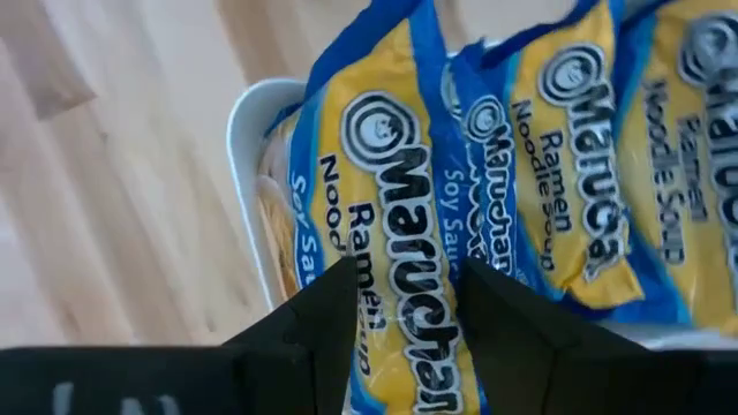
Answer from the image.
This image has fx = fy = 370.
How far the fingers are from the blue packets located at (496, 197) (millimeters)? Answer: 35 mm
